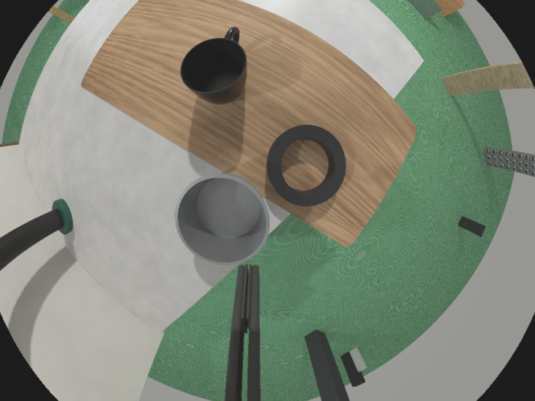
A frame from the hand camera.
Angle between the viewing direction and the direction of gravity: 15 degrees
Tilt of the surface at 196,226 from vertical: 6 degrees
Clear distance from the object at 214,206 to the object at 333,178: 0.019 m
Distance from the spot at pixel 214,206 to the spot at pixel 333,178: 0.177 m
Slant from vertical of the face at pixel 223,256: 5 degrees
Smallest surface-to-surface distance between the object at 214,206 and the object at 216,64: 0.090 m
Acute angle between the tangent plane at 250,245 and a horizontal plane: 85 degrees
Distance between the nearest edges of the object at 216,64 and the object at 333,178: 0.079 m
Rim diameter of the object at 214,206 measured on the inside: 0.108 m
